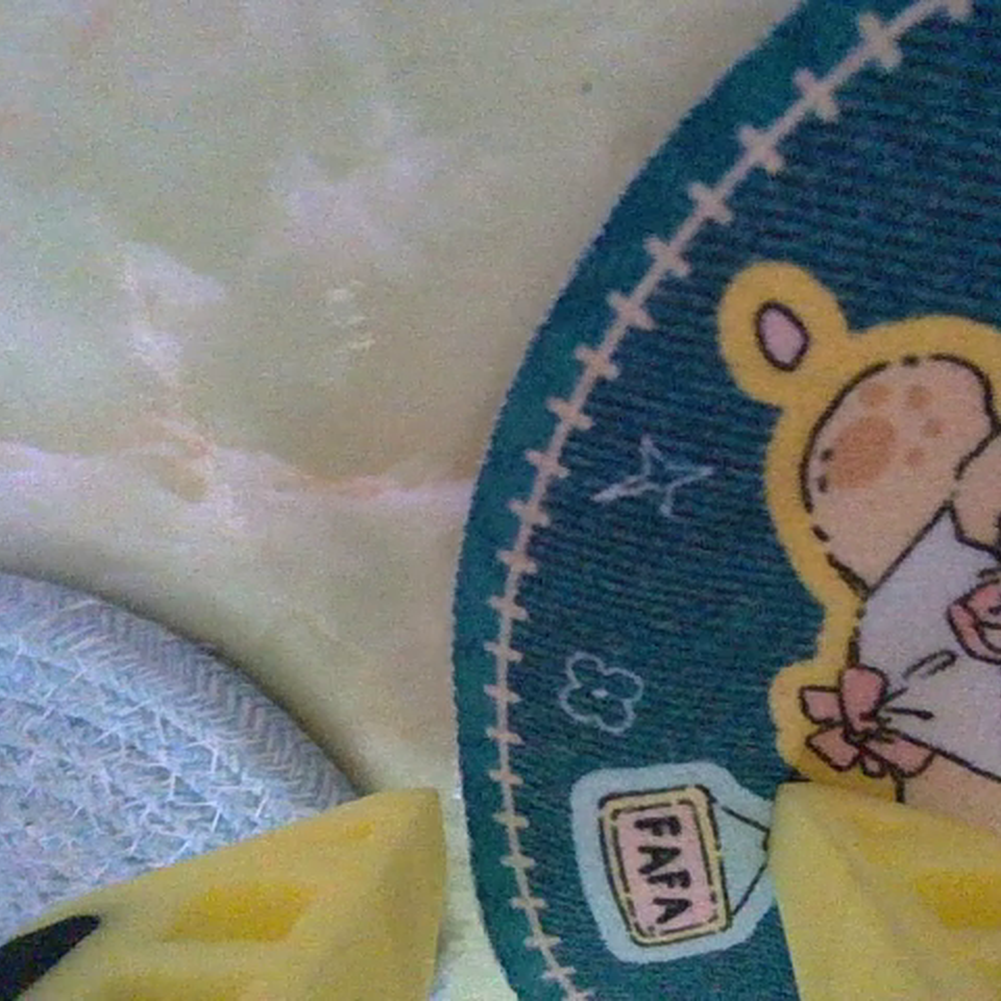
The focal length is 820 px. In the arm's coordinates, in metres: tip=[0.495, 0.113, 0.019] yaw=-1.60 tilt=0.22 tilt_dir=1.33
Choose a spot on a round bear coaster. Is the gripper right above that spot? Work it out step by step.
Round bear coaster: pixel (655, 418)
Where the gripper would land: (613, 819)
Error right in the picture ≈ 0.005 m
Error up in the picture ≈ 0.048 m
Picture right, in the arm's axes = (cos(yaw), sin(yaw)) = (cos(-1.60), sin(-1.60)) = (-0.029, -1.000)
Picture up, in the arm's axes = (-sin(yaw), cos(yaw)) = (1.000, -0.029)
Move = error right · picture right + error up · picture up = 0.005 · (-0.029, -1.000) + 0.048 · (1.000, -0.029) = (0.048, -0.006) m
Goal = tip + move = (0.495, 0.113) + (0.048, -0.006) = (0.543, 0.107) m
Length of the move = √(0.048² + (-0.006)²) = 0.048 m
Lined up (within 0.02 m)? 0.048 ≥ 0.02, so no
